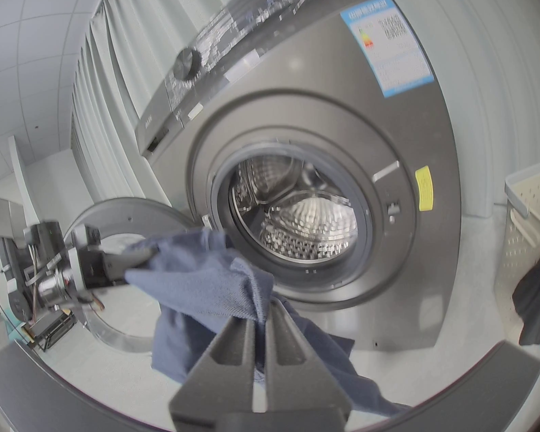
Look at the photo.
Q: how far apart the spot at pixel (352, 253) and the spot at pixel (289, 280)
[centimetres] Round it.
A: Around 16 cm.
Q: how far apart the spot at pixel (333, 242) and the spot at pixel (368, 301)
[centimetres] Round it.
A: Around 27 cm.
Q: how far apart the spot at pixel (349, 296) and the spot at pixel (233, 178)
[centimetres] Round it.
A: Around 35 cm.
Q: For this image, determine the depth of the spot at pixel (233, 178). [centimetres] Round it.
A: About 37 cm.
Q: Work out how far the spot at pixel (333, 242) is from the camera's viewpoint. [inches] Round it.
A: Somewhere near 22 in.
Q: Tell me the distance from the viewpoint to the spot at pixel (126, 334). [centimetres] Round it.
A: Approximately 34 cm.
